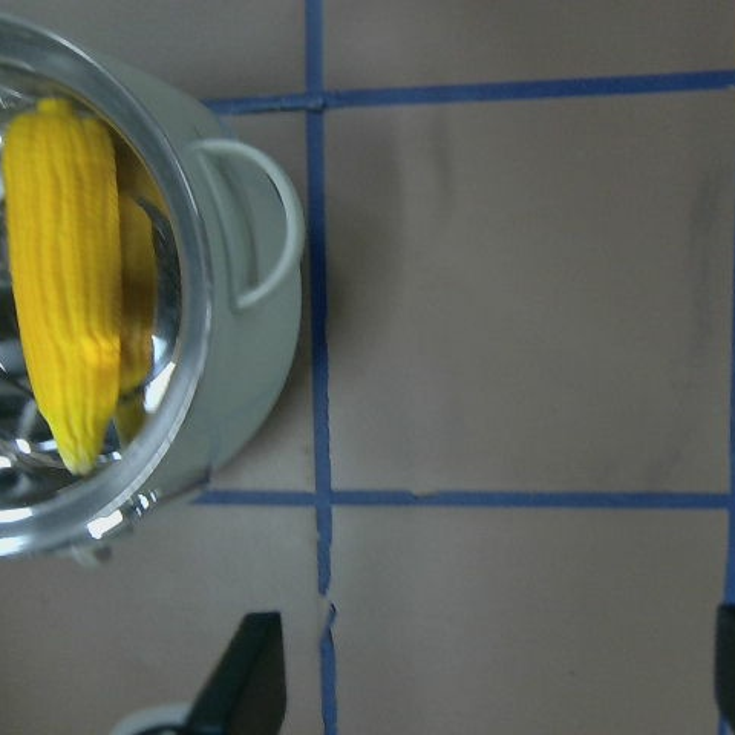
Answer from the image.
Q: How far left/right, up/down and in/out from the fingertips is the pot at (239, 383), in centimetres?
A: 10.9 cm left, 3.3 cm up, 17.6 cm forward
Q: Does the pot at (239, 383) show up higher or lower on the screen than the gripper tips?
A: higher
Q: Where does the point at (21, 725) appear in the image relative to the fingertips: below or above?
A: below
